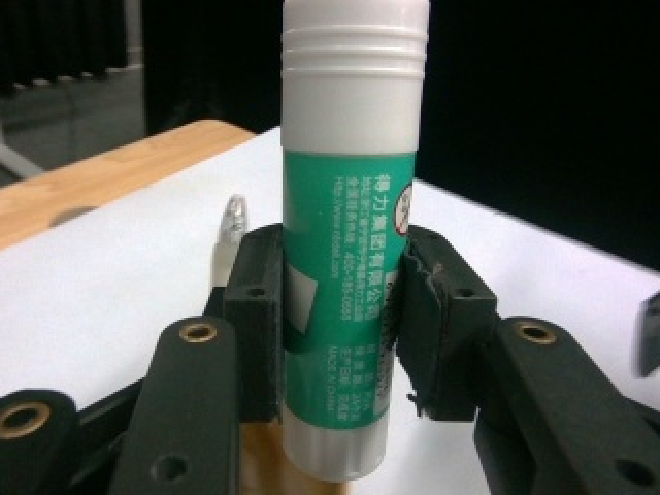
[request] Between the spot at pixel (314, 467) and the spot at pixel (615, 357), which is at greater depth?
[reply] the spot at pixel (615, 357)
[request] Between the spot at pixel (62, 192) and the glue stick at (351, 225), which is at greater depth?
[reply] the spot at pixel (62, 192)
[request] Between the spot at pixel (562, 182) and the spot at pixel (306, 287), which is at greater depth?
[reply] the spot at pixel (562, 182)
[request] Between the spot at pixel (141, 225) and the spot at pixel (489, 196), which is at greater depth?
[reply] the spot at pixel (489, 196)
